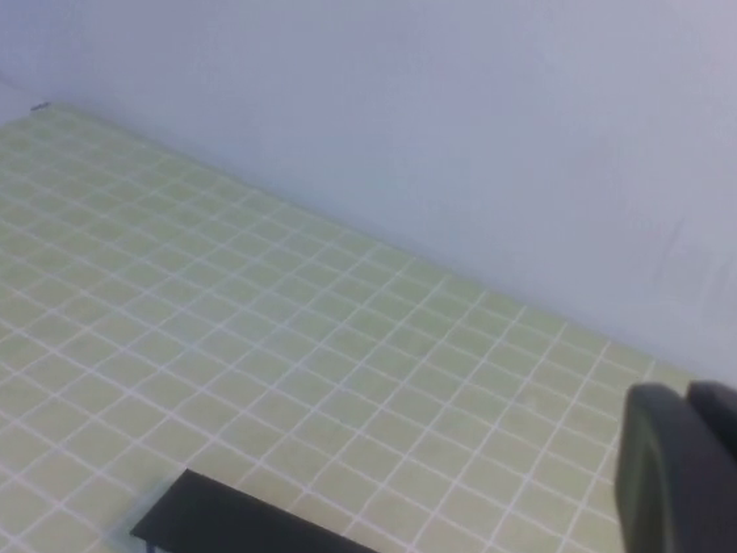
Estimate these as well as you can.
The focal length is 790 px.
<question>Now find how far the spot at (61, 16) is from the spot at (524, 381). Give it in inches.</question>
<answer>31.8 in</answer>
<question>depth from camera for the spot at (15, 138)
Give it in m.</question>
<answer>1.128 m</answer>
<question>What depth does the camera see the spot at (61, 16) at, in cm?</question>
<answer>111.9 cm</answer>
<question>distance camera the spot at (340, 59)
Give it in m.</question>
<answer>0.885 m</answer>
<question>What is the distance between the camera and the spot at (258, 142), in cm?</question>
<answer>103.0 cm</answer>
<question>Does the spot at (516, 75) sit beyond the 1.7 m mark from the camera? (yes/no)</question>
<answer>No</answer>
